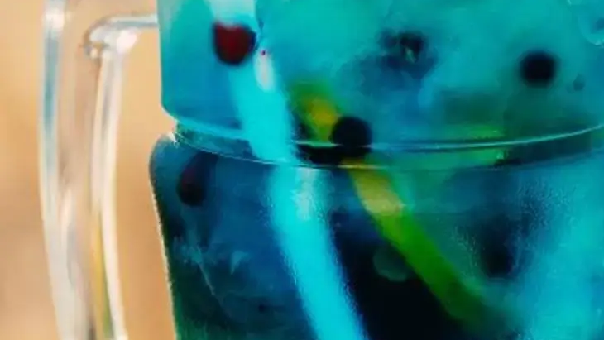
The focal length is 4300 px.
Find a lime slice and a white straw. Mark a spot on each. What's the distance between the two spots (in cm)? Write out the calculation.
Lime slice: at (395, 220), depth ~ 92.5 cm
White straw: at (333, 317), depth ~ 92.6 cm
Gap in the image plane ~ 2.5 cm
Depth gap = 92.6 - 92.5 = 0.1 cm
Total distance = sqrt(gap in the image plane**2 + depth gap**2) = sqrt(2.5**2 + 0.1**2) = 2.5 cm
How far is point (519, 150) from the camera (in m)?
0.943
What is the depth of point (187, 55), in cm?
94.3
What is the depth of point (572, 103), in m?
0.951
